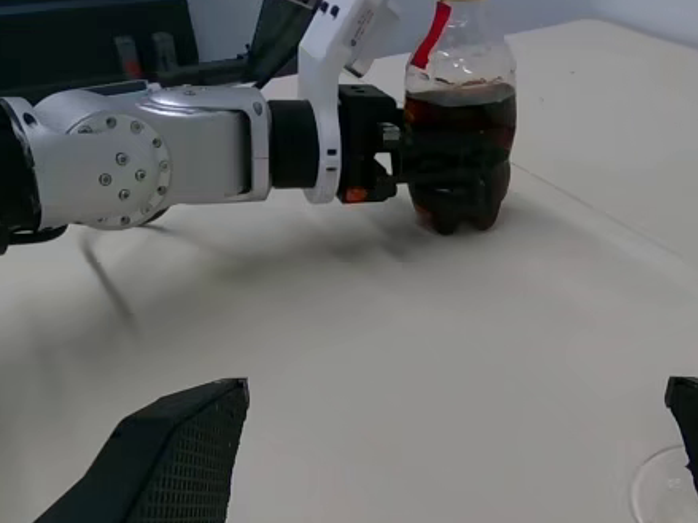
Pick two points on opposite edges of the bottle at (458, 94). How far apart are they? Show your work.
Actual span ≈ 6.6 cm
Endpoints: (405, 88), (515, 102)
Span in pixels = √((515 - 405)² + (102 - 88)²) = 111 px
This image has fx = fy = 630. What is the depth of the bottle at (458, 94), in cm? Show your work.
Depth = focal length · actual span / span in pixels = 630 · 6.6 / 111 = 37.5 cm
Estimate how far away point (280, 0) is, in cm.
33.0
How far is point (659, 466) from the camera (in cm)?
25.8
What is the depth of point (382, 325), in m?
0.34
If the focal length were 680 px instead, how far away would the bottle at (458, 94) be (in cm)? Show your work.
Depth = focal length · actual span / span in pixels = 680 · 6.6 / 111 = 40.4 cm
